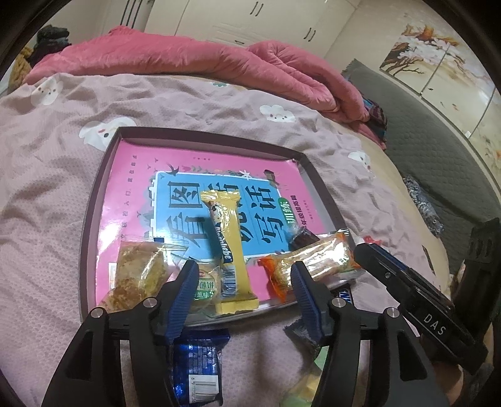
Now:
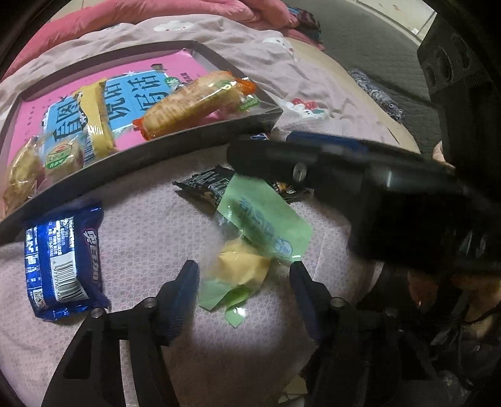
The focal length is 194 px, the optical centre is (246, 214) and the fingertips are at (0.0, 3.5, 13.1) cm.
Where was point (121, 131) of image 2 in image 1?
[247, 262]
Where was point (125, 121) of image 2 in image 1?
[249, 249]
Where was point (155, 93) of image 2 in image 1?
[272, 218]
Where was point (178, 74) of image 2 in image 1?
[289, 196]
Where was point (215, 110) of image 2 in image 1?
[328, 276]
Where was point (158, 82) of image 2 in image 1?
[273, 201]
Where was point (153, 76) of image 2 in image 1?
[268, 190]
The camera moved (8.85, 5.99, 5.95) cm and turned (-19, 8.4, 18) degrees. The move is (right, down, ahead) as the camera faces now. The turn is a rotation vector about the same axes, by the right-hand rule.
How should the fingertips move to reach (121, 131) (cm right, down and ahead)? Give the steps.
Match in image 1: (247, 262)
Lens distortion: too large to triangulate
Depth by eye: about 13.5 cm
Right of the camera: about -11.1 cm
Down from the camera: about -7.4 cm
From the fingertips = (right, down, depth) - fingertips = (-11.1, -7.4, 13.5) - (0.0, 3.5, 13.1) = (-11.1, -10.9, 0.4) cm
Between the fingers? no
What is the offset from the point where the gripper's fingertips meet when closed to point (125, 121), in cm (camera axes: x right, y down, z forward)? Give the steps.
Match in image 1: (249, 249)
Lens distortion: too large to triangulate
Depth by eye: about 14.1 cm
Right of the camera: about -11.5 cm
Down from the camera: about -8.8 cm
From the fingertips = (right, down, depth) - fingertips = (-11.5, -8.8, 14.1) - (0.0, 3.5, 13.1) = (-11.5, -12.3, 1.0) cm
Between the fingers? no
